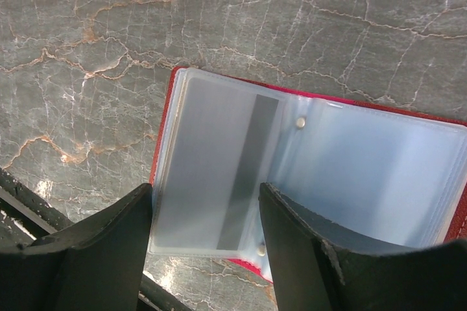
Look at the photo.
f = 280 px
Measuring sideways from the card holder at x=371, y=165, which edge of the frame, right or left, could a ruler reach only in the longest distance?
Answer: left
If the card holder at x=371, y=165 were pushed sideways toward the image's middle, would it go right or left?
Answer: left
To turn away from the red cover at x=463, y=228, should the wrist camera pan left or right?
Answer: left
